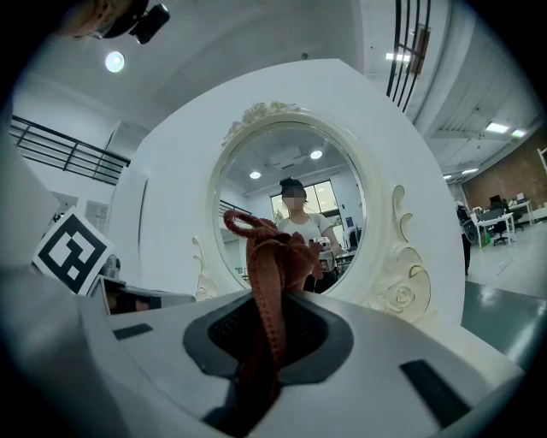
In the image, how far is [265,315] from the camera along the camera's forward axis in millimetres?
76

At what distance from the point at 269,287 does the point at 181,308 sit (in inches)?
2.25

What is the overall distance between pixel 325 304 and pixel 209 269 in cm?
36.2

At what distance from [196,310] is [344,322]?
0.080 metres

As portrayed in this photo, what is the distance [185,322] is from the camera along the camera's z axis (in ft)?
0.149

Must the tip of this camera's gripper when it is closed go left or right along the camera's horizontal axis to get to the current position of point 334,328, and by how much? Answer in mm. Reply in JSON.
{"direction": "right", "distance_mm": 35}

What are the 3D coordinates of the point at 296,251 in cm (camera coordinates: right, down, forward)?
(1.7, 2.2, 9.5)

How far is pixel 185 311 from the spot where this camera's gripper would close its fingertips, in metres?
0.066

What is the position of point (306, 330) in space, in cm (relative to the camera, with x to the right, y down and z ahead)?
(2.1, 6.9, 6.6)

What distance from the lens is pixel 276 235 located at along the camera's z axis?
9.4 centimetres

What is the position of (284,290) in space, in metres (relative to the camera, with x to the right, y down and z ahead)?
(0.008, 0.053, 0.094)

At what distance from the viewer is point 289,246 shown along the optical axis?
9.5 centimetres

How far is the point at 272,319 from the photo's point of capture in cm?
7.6

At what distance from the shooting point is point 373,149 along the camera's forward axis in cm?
26.2

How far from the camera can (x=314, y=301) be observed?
0.250ft

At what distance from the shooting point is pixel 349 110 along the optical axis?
25.0 centimetres

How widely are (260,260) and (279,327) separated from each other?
0.163 feet

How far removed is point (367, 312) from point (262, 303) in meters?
0.064

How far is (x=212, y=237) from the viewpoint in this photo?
359 mm

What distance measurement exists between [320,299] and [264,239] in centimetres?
5.8

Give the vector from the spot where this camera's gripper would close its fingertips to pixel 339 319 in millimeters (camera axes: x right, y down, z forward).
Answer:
(41, -3, -54)
